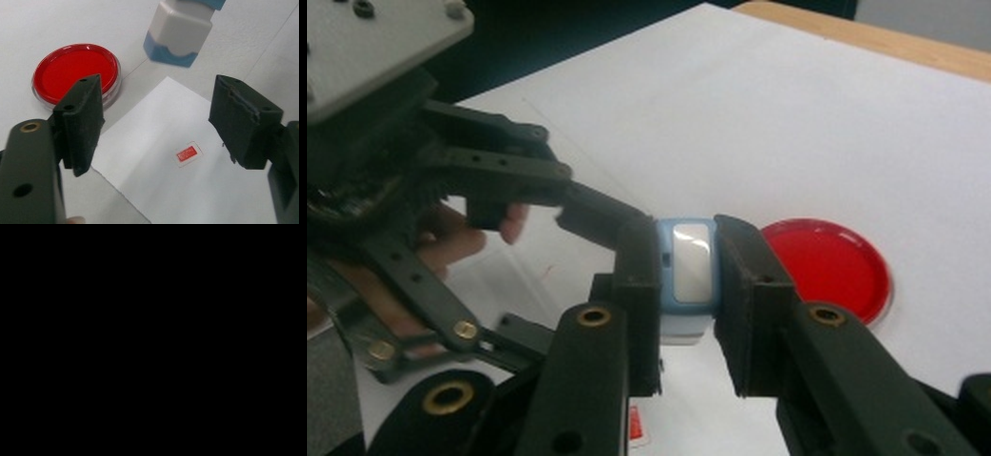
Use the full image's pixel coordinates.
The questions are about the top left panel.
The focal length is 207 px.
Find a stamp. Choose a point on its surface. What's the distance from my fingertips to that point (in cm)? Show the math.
Where the fingertips would meet: at (152, 100), depth ≈ 10.8 cm
Stamp: at (179, 31), depth ≈ 9.3 cm
Ahead = object depth - fingertip depth = 9.3 - 10.8 = -1.5 cm
Right of the fingertips ≈ 1.1 cm
Down from the fingertips ≈ -3.1 cm
Distance = sqrt(ahead^2 + right^2 + down^2) = sqrt((-1.5)^2 + 1.1^2 + (-3.1)^2) = 3.6 cm
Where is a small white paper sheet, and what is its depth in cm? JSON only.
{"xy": [166, 162], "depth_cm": 15.0}
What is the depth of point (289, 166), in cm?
6.6
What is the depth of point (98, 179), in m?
0.144
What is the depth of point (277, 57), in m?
0.215
